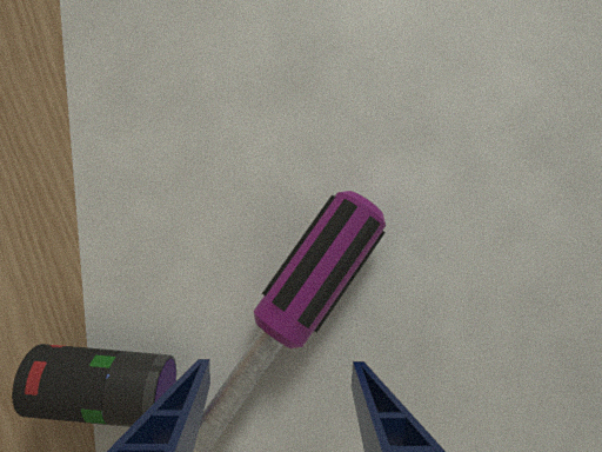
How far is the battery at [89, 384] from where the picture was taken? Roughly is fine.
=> Roughly 16 centimeters
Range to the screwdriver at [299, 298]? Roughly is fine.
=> Roughly 17 centimeters
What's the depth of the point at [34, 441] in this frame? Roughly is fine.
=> Roughly 19 centimeters
